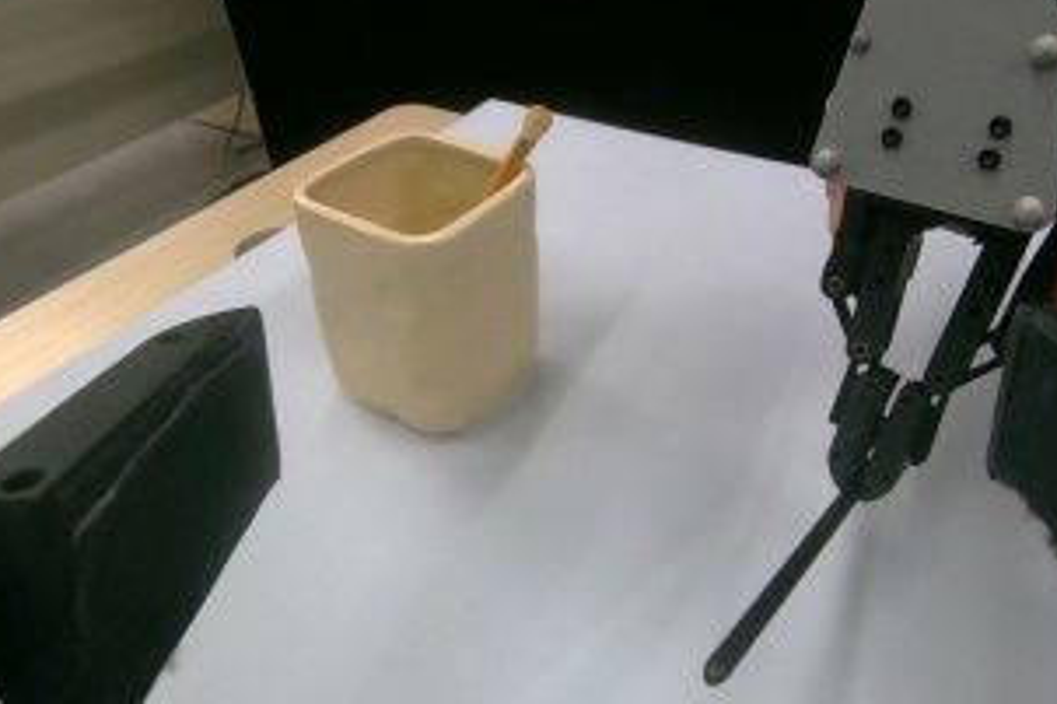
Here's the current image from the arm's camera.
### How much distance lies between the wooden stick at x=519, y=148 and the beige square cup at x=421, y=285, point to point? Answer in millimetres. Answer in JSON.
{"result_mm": 74}

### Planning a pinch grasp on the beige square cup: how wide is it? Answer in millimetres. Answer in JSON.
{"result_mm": 98}

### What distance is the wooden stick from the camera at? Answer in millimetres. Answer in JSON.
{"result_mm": 323}

